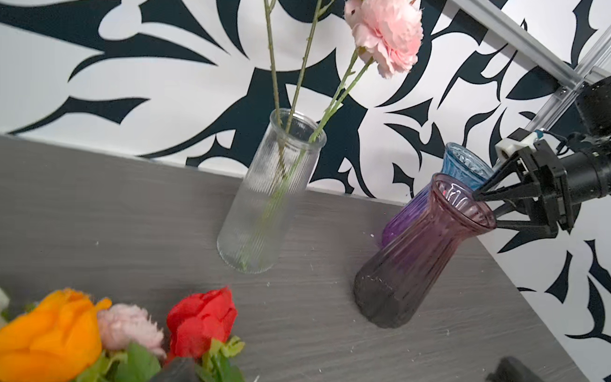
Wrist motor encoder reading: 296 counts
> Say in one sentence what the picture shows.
A black robot gripper is beside coloured glass vases on a grey table, with a clear vase holding a pink flower and more bright flowers nearby.
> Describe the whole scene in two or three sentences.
A grey wood-grain table stands against a white backdrop with a bold dark leafy pattern. A clear ribbed vase holds stems and a pink flower, while a black robot gripper reaches in from the right next to purple and blue glass vases. Orange, pale pink and red flowers with green leaves fill the lower left corner.
> The orange bloom @ (45, 338) is how far from the point at (72, 72)?
14.0 inches
> Estimate depth: the point at (164, 15).
17.6 inches
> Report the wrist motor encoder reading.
The wrist motor encoder reads 296 counts.
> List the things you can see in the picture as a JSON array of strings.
["clear ribbed glass vase", "pink flower", "green stems", "dark purple glass vase", "violet glass vase", "blue glass vase", "orange flower", "pale pink flower", "red flower", "green leaves", "black robot gripper", "grey tabletop", "black-and-white patterned backdrop", "metal frame"]
> Of the point at (72, 72) and the point at (182, 333), which lies nearer to the camera?
the point at (182, 333)
